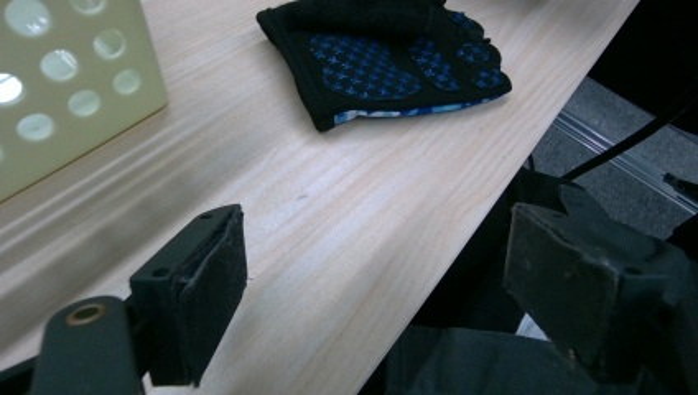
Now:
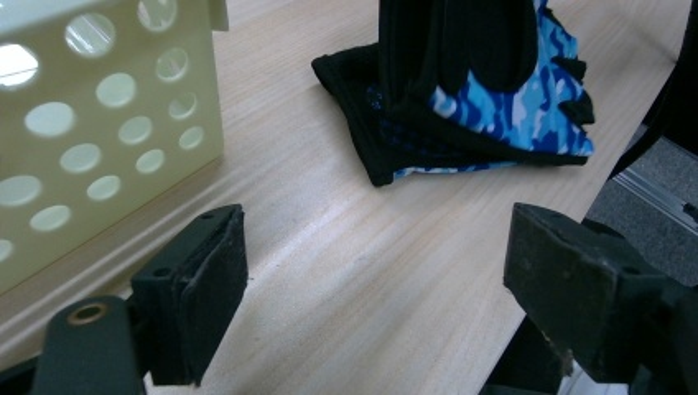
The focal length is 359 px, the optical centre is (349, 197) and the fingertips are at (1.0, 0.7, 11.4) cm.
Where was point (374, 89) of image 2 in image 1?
[317, 40]
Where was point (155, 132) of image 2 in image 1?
[83, 71]
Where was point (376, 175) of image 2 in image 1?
[317, 118]
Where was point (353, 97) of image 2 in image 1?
[295, 47]
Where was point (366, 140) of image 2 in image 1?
[308, 86]
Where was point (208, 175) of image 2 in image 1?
[153, 124]
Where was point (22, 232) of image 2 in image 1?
out of view
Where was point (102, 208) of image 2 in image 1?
[38, 149]
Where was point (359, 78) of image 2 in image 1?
[302, 29]
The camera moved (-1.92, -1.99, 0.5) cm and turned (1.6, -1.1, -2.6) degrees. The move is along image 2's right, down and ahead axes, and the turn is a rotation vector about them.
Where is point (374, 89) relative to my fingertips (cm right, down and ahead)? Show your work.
Same point in image 1: (317, 40)
Lens distortion: small
Without the rotation = (317, 40) rotated by (-1.6, 1.1, 2.6) degrees = (331, 51)
Parallax in x = 331 - 374 = -43 px
Pixels from centre = 331 - 349 = -18 px
Depth = (focal length × move right - pixels from centre × move ahead) / parallax = (359 × (-1.92) - (-18) × 0.5) / (-43) = (-689.28 - (-9)) / (-43) = -680.28 / (-43) = 15.8 cm
Right of the camera = (x - centre x) × depth / focal length = (374 - 349) × 15.8 / 359 = 1.1 cm
Down from the camera = (y - centre y) × depth / focal length = (89 - 197) × 15.8 / 359 = -4.8 cm
Offset = (right, down, depth) - fingertips = (1.1, -4.8, 15.8) - (1.0, 0.7, 11.4) = (0.1, -5.5, 4.4) cm
Between the fingers? no
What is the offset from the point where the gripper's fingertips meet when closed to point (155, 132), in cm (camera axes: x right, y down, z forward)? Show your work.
Same point in image 1: (83, 71)
Lens distortion: small
Without the rotation = (83, 71) rotated by (-1.6, 1.1, 2.6) degrees = (102, 72)
Parallax in y = 72 - 132 = -60 px
Pixels from centre = 72 - 197 = -125 px
Depth = (focal length × move down - pixels from centre × move ahead) / parallax = (359 × (-1.99) - (-125) × 0.5) / (-60) = (-714.41 - (-62.5)) / (-60) = -651.91 / (-60) = 10.9 cm
Right of the camera = (x - centre x) × depth / focal length = (155 - 349) × 10.9 / 359 = -5.9 cm
Down from the camera = (y - centre y) × depth / focal length = (132 - 197) × 10.9 / 359 = -2.0 cm
Offset = (right, down, depth) - fingertips = (-5.9, -2.0, 10.9) - (1.0, 0.7, 11.4) = (-6.9, -2.7, -0.5) cm
Between the fingers? no
